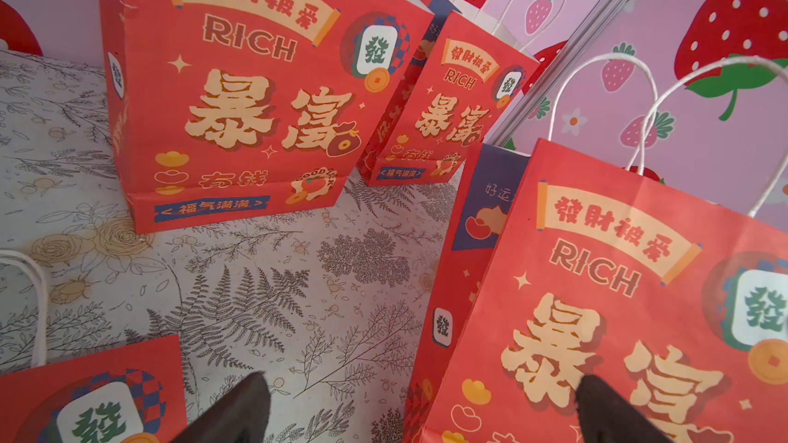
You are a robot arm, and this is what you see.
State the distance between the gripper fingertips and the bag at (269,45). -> Looks like 23.4 cm.
